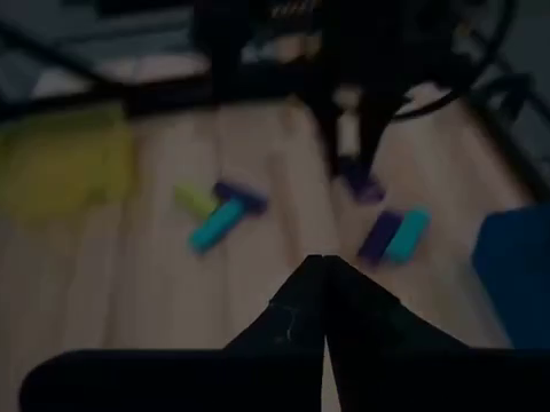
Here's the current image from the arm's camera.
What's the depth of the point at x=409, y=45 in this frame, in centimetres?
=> 23.1 cm.
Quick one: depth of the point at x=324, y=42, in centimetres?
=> 26.6 cm.
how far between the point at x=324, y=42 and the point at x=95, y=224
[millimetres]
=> 378 mm.
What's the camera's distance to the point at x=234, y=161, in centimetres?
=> 53.8 cm.
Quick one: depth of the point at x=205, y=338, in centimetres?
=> 38.7 cm.
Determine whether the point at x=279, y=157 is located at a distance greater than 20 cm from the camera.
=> Yep.
